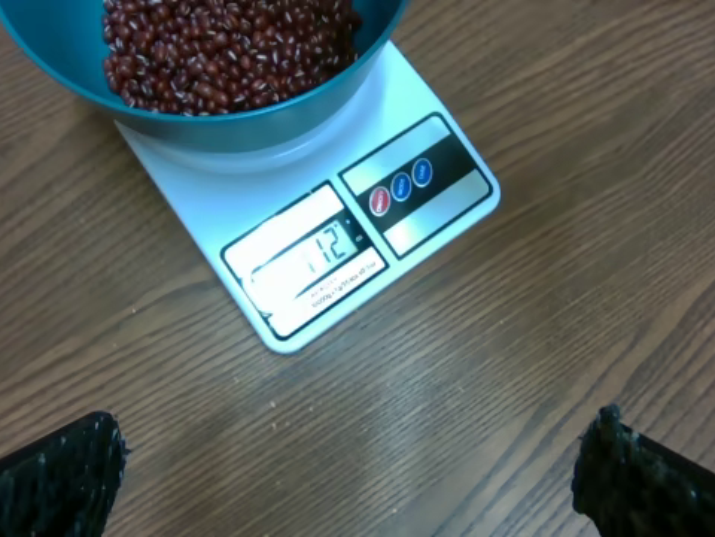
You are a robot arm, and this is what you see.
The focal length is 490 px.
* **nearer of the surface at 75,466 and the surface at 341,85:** The surface at 75,466
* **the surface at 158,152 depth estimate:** 24.2 cm
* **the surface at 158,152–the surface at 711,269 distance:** 31.5 cm
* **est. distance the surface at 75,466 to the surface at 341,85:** 15.1 cm
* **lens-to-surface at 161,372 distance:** 24.6 cm
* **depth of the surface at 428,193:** 25.9 cm
